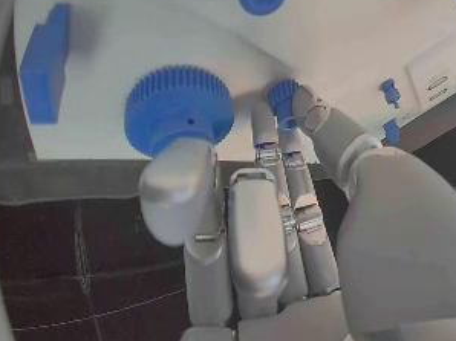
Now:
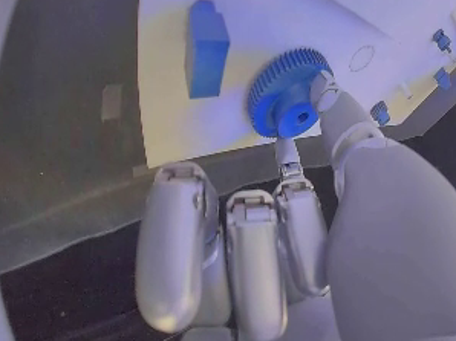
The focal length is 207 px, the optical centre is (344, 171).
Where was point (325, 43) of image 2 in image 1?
[218, 66]
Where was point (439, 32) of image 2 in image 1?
[389, 83]
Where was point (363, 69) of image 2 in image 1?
hidden
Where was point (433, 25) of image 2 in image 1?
[382, 73]
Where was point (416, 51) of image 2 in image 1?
[357, 97]
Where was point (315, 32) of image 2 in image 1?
[202, 52]
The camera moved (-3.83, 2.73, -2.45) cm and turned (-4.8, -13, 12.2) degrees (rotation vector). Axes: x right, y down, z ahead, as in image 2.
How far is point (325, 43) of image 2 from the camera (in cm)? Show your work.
In image 1: (218, 66)
Lens distortion: too large to triangulate
Depth by eye ≈ 12.2 cm
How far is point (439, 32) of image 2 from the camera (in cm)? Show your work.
In image 1: (389, 83)
Lens distortion: too large to triangulate
Depth by eye ≈ 18.6 cm
